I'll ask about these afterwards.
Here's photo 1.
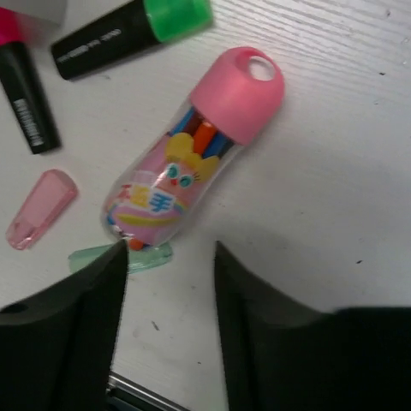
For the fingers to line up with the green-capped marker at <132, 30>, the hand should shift 25 mm left.
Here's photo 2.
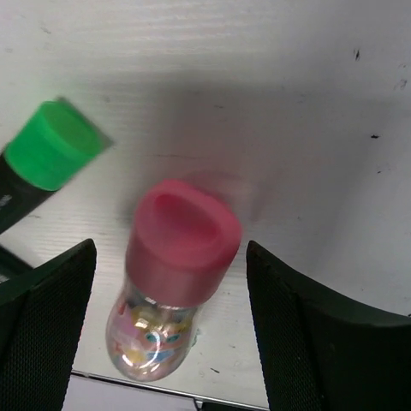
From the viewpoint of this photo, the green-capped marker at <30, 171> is 132 mm away.
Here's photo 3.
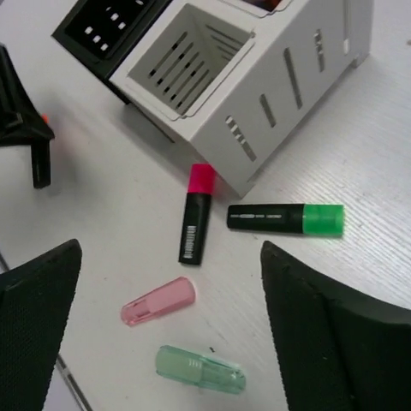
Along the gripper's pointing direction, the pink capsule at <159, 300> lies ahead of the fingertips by 61 mm.
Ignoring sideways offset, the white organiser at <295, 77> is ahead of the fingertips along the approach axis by 167 mm.
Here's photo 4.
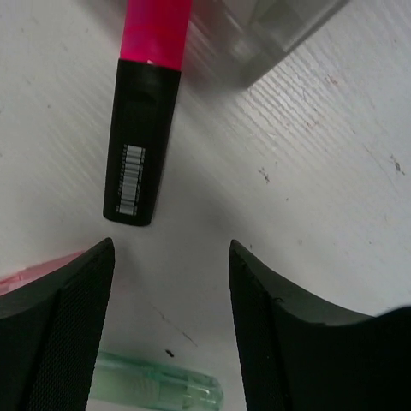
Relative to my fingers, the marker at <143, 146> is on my left.
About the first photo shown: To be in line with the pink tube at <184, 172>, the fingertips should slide 6 mm right.
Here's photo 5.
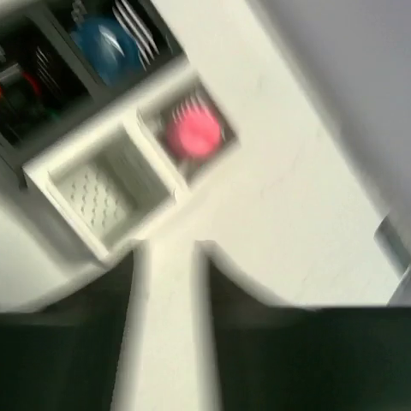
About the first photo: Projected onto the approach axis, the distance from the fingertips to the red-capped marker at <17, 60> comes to 136 mm.
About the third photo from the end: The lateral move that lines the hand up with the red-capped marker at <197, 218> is 18 mm right.
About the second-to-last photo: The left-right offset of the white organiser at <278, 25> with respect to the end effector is 47 mm right.
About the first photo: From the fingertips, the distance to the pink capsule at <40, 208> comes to 152 mm.
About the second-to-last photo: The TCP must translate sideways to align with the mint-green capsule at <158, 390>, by 8 mm left.
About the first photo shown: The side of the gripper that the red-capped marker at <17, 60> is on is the left.
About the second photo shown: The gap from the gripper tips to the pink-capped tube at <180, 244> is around 29 mm.
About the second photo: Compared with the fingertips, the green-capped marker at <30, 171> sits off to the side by 55 mm left.
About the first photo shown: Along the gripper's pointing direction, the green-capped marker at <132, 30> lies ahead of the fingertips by 121 mm.
